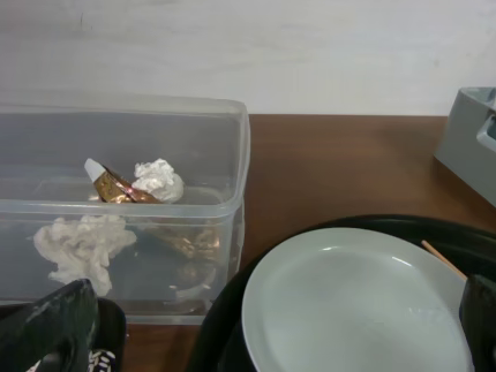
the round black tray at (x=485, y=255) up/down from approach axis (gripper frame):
down: 165 mm
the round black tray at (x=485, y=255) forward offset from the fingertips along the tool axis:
217 mm
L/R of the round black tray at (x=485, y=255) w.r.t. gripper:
right
